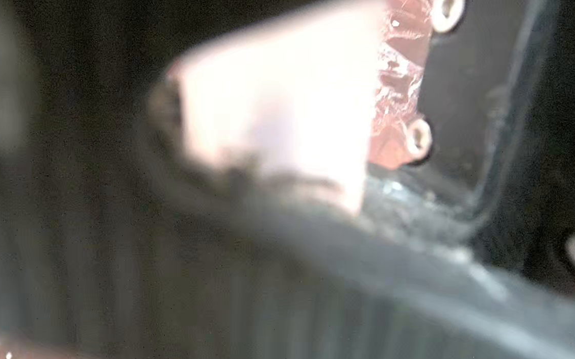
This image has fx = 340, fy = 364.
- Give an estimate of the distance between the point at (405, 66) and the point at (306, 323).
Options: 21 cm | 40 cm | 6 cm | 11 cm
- 40 cm
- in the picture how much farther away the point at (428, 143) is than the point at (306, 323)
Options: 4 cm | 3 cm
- 3 cm
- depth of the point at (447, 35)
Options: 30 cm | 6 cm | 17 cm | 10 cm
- 6 cm
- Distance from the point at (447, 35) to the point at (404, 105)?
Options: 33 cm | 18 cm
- 33 cm
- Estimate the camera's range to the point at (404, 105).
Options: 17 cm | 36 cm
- 36 cm
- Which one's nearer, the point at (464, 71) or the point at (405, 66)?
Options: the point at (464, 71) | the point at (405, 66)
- the point at (464, 71)
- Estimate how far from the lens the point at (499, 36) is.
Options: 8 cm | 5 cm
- 5 cm
